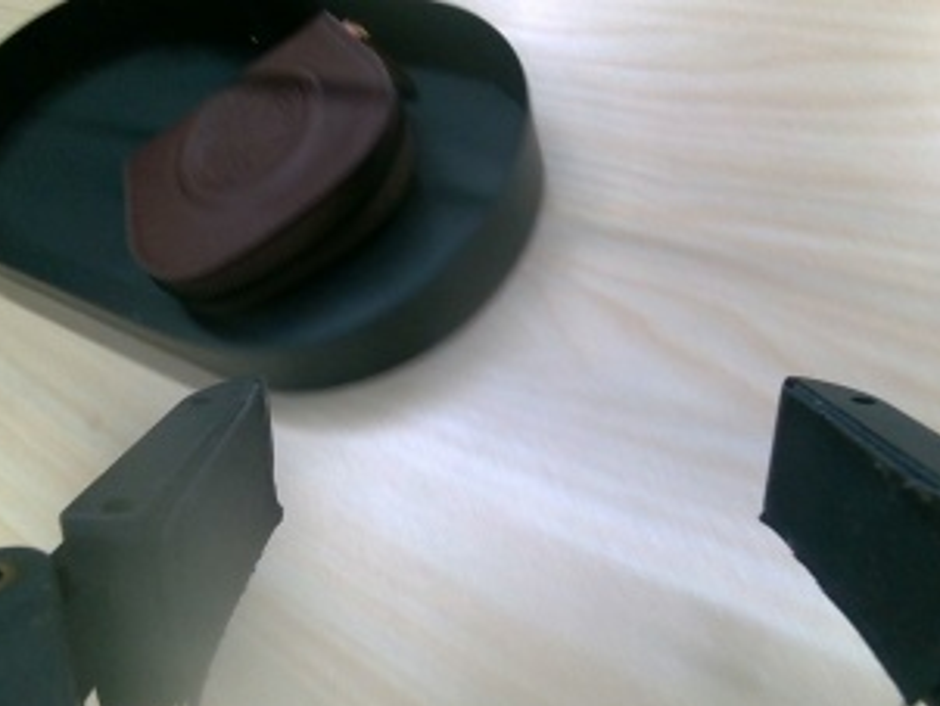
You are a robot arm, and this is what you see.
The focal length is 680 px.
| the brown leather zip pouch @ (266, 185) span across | 103 mm |
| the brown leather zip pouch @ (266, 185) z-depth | 221 mm |
